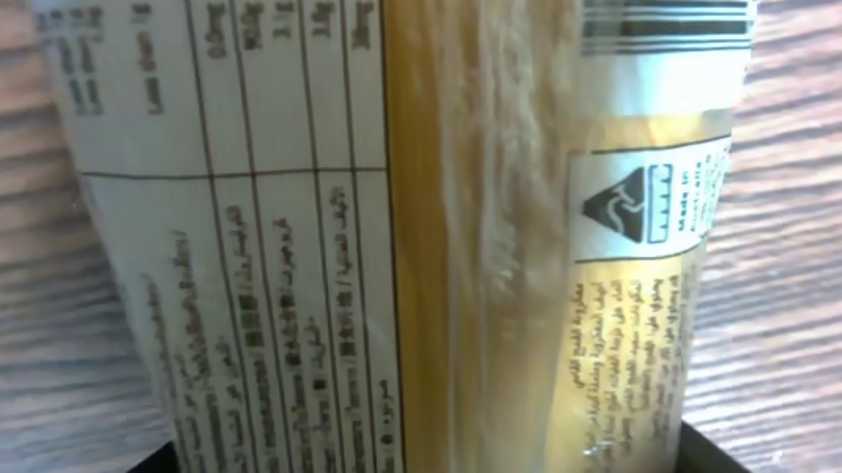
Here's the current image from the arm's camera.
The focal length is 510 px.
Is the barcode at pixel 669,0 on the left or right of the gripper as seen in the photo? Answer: right
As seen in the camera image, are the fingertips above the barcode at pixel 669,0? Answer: no
